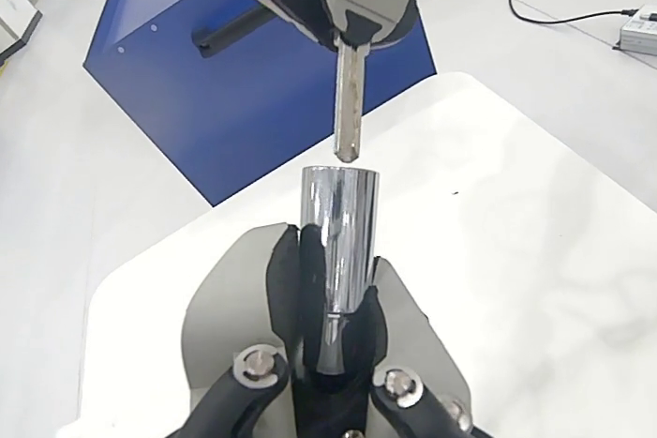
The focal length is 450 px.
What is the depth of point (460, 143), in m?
0.495
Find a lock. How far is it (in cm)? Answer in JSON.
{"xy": [335, 238], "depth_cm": 10.7}
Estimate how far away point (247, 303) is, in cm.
9.6
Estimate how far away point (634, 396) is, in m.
0.293
